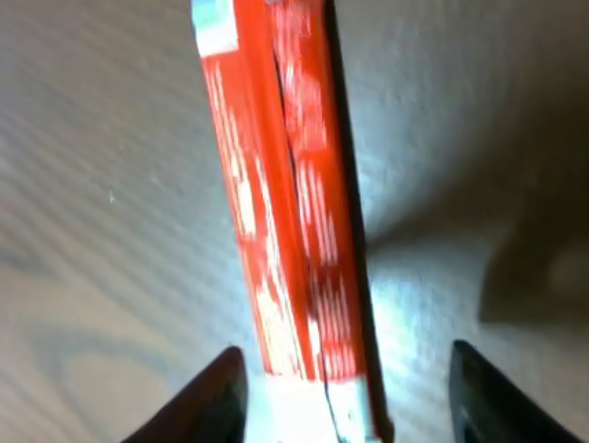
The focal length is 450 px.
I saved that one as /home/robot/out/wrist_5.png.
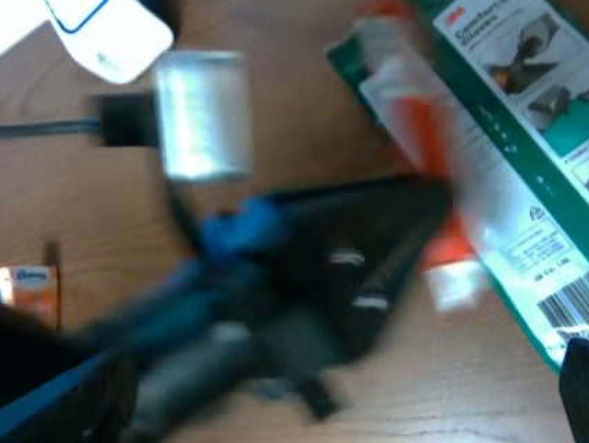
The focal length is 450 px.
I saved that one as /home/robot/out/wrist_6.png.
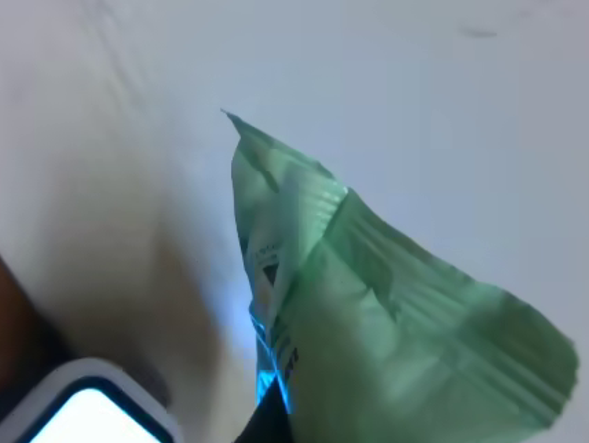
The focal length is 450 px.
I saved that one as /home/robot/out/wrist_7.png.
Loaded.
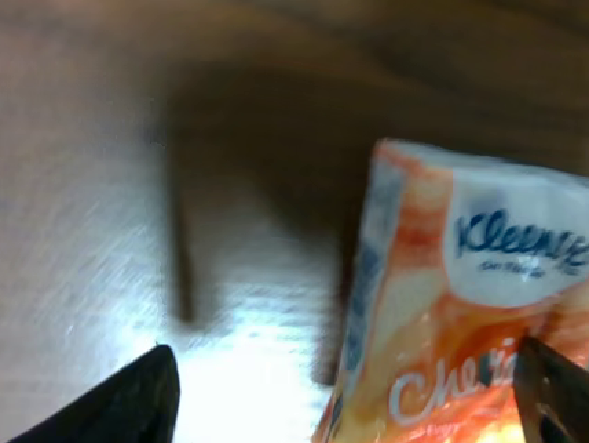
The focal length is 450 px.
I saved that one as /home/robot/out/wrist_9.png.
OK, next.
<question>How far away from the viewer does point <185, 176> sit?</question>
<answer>10.3 centimetres.</answer>
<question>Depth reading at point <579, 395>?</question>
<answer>6.6 centimetres.</answer>
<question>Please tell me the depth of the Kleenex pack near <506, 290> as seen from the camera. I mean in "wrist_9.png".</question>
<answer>8.5 centimetres.</answer>
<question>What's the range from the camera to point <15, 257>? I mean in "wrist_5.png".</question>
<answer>17.4 centimetres.</answer>
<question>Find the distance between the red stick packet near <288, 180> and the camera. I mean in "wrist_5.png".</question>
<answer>9.7 centimetres.</answer>
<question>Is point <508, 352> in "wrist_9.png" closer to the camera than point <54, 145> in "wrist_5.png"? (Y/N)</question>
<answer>Y.</answer>
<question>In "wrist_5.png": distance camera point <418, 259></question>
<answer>10.4 centimetres.</answer>
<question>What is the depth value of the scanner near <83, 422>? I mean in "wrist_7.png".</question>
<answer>20.7 centimetres.</answer>
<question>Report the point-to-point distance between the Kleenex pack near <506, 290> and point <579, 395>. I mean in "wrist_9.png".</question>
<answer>2.4 centimetres.</answer>
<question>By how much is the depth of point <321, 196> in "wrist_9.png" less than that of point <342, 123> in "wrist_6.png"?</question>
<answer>24.3 centimetres.</answer>
